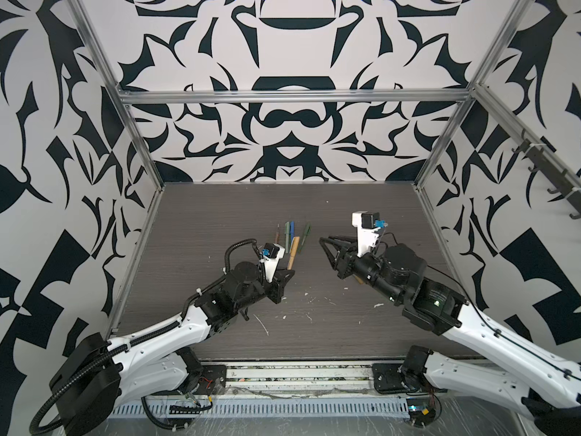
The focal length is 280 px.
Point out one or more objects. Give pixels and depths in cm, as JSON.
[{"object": "dark green pen", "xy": [306, 232], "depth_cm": 106.5}]
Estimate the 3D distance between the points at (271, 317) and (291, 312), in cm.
6.4
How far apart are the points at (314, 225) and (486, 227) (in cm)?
56.8
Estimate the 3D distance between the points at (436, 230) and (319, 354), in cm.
72.7
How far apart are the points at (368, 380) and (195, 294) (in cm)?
53.5
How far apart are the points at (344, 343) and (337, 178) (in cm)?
73.9
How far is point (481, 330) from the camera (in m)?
0.453
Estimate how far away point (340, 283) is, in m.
0.939
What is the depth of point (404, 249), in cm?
48.7
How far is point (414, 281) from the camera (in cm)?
47.1
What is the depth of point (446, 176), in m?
1.113
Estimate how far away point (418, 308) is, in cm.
48.7
